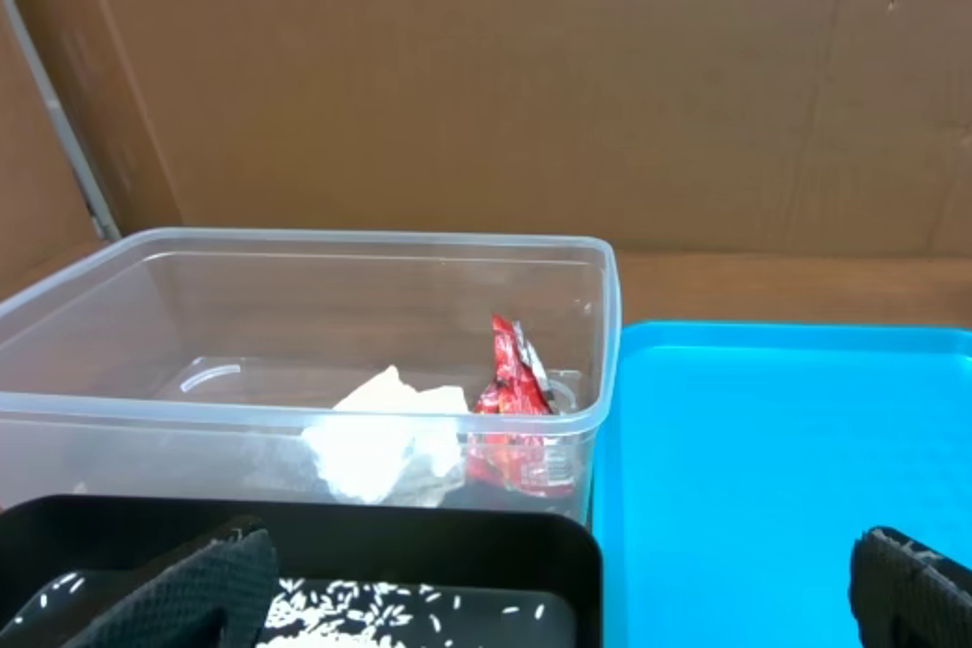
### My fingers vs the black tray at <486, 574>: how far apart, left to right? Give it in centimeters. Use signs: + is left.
+3.6

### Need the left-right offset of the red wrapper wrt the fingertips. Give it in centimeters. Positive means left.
+2.0

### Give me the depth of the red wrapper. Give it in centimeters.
24.8

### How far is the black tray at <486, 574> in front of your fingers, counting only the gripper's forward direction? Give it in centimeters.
12.8

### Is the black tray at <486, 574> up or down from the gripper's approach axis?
down

